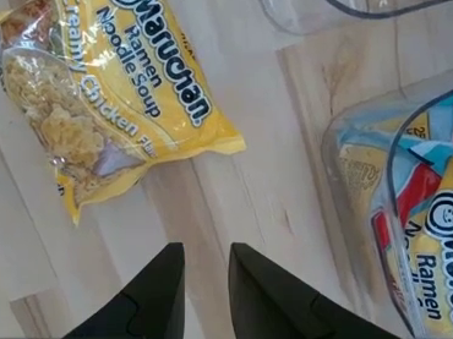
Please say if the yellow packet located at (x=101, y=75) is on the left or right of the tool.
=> left
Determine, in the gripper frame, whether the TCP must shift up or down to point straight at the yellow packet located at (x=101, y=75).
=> up
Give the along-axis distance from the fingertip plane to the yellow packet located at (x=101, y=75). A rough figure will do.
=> around 15 centimeters
